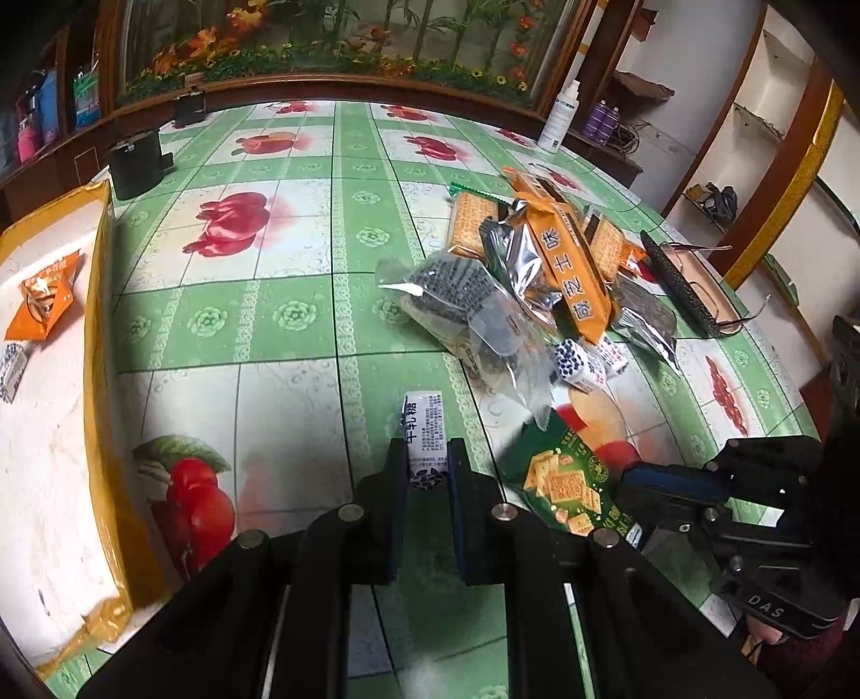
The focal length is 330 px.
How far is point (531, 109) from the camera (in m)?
1.103
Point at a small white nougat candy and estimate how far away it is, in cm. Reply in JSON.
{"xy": [425, 439], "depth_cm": 11.8}
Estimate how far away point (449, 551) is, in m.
0.113
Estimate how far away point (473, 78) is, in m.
0.968
